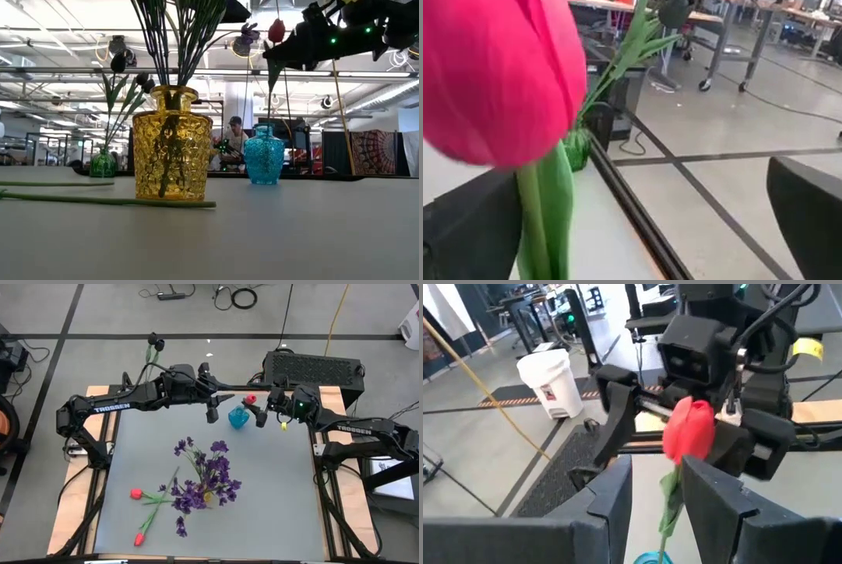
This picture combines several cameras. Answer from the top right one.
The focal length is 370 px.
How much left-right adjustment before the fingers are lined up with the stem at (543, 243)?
left: 31 mm
